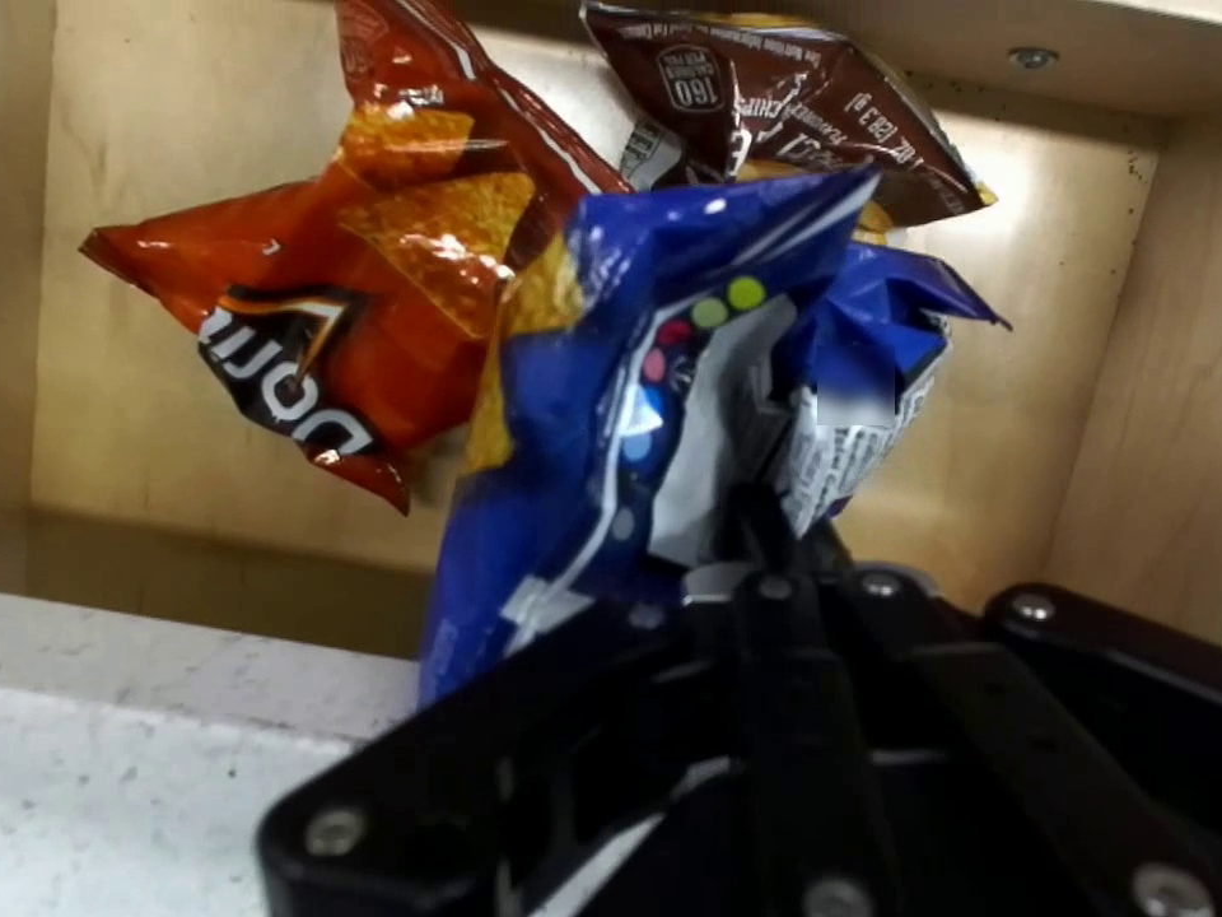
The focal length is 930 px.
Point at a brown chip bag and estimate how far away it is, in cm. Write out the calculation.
Location: (775, 108)
Edges: (605, 57), (966, 164)
Size in the image = sqrt((966 - 605)^2 + (164 - 57)^2) = 377 px
Physical size: about 9.8 cm
Depth = focal length * physical size / size in the image = 930 * 9.8 / 377 = 24.2 cm
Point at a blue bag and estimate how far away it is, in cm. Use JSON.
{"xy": [547, 457], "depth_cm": 15.3}
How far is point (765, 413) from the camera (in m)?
0.15
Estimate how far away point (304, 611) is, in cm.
32.1
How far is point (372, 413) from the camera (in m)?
0.24
